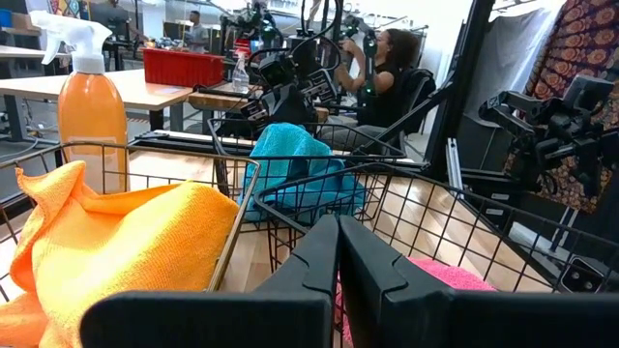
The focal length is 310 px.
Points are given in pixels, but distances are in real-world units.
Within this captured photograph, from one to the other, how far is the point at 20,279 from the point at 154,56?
77.54 inches

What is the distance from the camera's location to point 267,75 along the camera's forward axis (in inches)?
22.76

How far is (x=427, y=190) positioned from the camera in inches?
27.90

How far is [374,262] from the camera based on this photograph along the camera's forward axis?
0.233ft

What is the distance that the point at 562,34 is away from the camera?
240.1cm

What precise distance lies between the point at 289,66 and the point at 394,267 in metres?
0.559

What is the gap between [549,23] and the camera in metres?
2.514

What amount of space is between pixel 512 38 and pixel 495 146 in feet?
3.394

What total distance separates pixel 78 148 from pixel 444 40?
13.882ft

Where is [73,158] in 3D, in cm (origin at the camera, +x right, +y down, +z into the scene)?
(-29.4, -2.3, 38.2)

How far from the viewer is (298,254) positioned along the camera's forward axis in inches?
2.90

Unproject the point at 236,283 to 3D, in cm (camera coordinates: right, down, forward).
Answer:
(-8.5, 12.2, 35.4)

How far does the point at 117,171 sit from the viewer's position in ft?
1.316

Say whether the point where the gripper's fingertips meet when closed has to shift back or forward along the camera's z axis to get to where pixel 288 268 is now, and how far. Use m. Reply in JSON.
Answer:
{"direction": "back", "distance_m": 0.042}

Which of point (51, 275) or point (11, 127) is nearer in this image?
point (51, 275)

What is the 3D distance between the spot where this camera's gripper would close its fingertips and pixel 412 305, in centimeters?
6.0

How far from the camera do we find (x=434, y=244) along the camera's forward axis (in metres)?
0.491

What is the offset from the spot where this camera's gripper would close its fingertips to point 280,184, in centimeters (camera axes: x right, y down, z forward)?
(-5.6, -0.8, 35.7)

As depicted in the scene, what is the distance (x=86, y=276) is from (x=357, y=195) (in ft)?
1.236

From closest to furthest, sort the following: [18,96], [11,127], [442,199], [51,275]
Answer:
[51,275] → [442,199] → [18,96] → [11,127]

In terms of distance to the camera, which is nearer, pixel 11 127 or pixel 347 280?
pixel 347 280

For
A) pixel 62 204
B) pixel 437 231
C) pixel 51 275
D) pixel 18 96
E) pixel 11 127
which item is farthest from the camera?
pixel 11 127

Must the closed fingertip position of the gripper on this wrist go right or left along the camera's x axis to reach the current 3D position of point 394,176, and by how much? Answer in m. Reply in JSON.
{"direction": "right", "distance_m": 0.191}

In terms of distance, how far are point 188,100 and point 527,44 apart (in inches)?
114.26

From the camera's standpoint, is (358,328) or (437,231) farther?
(437,231)

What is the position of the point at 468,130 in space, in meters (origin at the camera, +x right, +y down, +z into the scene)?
(1.695, -0.503, 3.374)

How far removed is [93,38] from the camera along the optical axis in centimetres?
37.4
